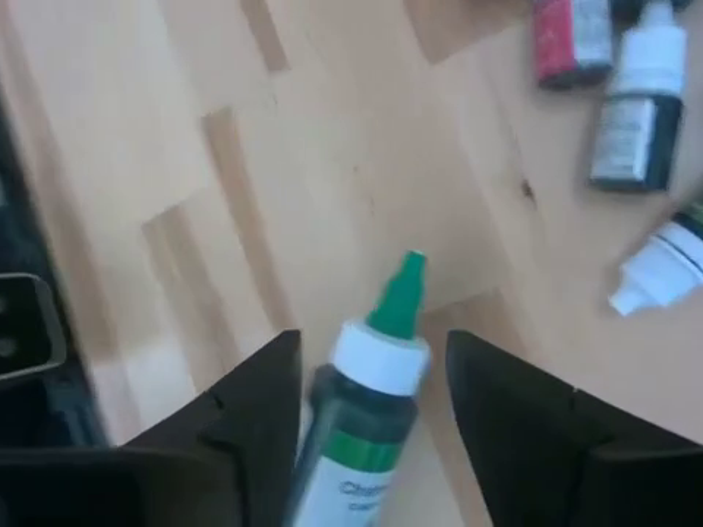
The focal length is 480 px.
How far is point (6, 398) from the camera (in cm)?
20.5
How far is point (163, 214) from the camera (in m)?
0.196
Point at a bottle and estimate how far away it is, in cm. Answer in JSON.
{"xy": [363, 403], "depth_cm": 13.3}
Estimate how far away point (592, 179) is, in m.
0.127
